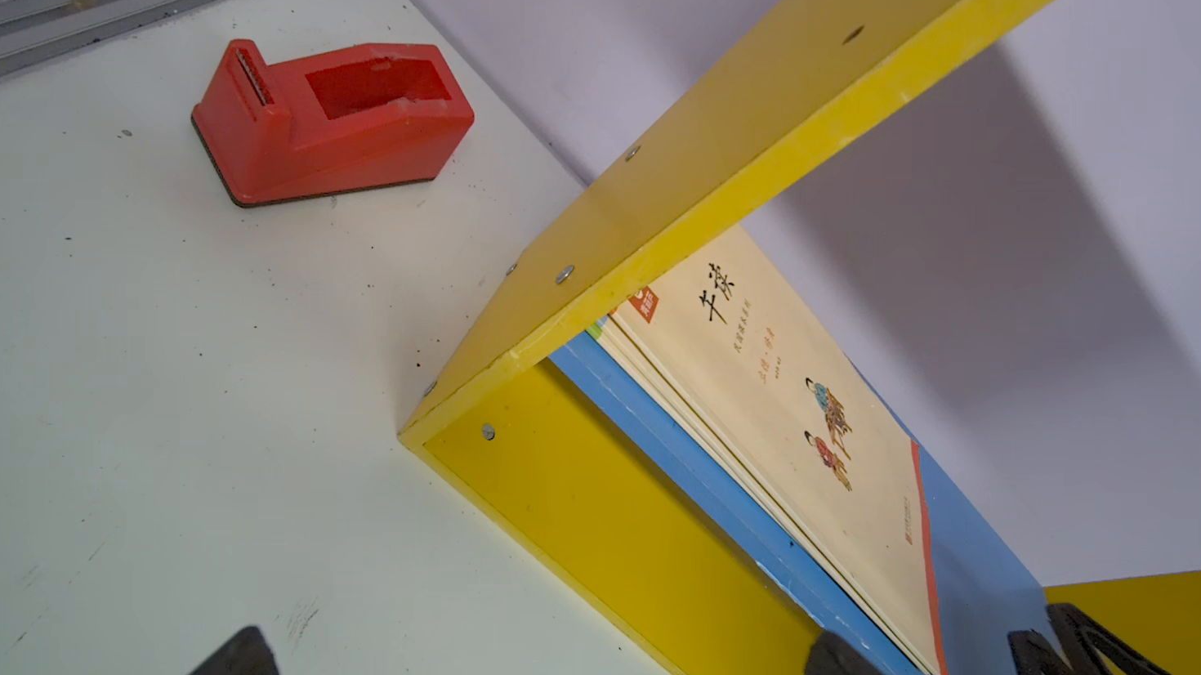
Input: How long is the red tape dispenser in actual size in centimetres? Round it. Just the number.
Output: 16
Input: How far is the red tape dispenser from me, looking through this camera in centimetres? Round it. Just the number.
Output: 31
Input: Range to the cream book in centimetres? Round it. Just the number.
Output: 29
